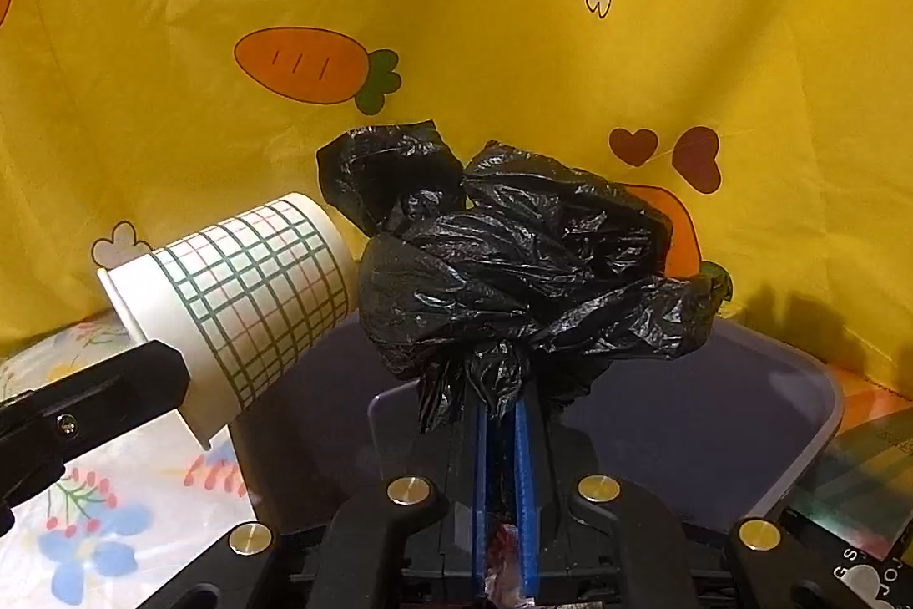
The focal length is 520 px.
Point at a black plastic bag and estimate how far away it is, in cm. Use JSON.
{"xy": [503, 271], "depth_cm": 11.4}
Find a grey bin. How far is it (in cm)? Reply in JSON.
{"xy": [717, 428], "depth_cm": 26.0}
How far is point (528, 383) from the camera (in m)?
0.110
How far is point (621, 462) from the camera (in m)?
0.331
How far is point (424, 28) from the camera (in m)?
0.473
